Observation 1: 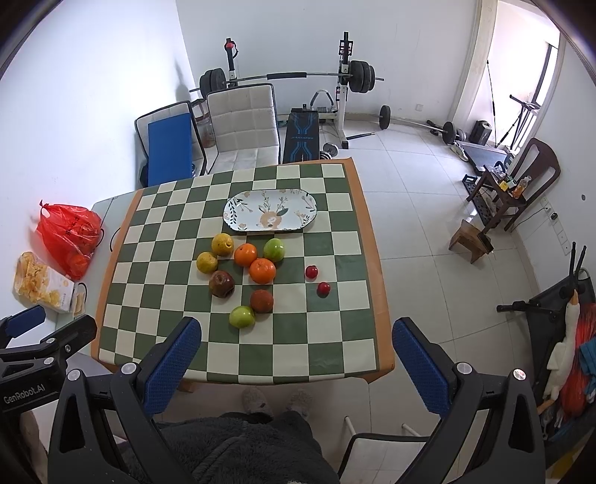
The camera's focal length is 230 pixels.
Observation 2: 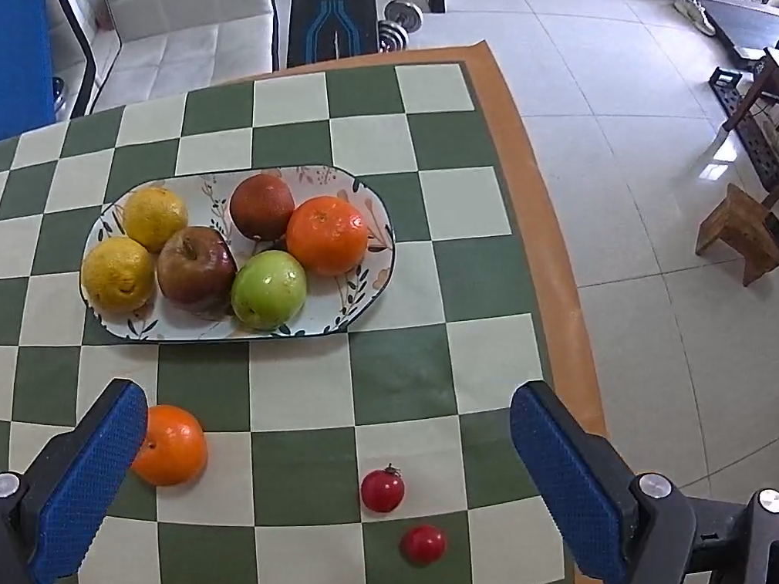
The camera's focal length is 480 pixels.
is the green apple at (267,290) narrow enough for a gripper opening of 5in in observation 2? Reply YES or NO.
YES.
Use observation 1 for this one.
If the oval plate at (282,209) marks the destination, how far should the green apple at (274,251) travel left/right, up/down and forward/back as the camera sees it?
0.5in to the right, 4.9in up, 4.2in forward.
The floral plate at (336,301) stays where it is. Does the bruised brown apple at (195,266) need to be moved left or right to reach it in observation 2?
Right.
